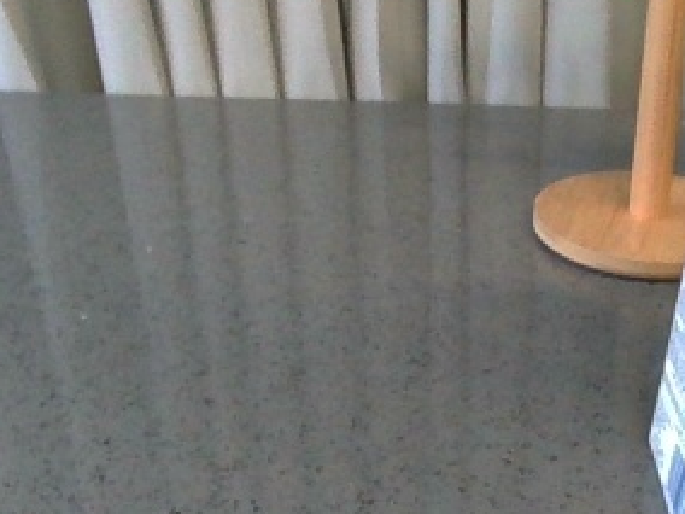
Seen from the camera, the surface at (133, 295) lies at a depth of 49.4 cm.
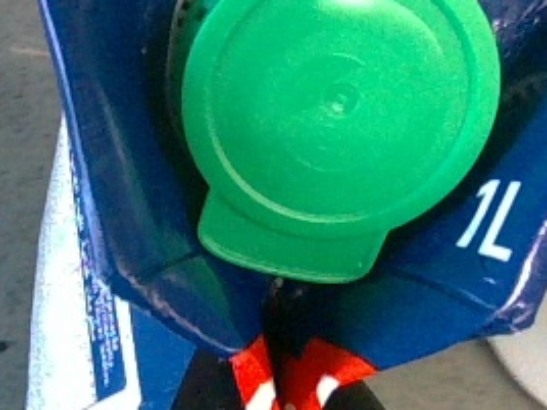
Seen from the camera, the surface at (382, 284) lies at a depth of 8.3 cm.
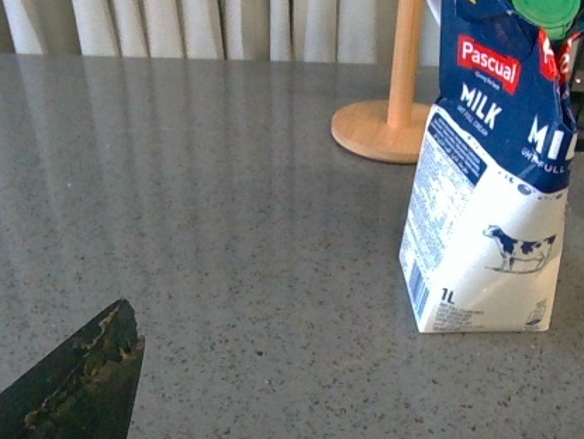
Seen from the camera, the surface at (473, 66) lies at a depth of 26.7 cm.
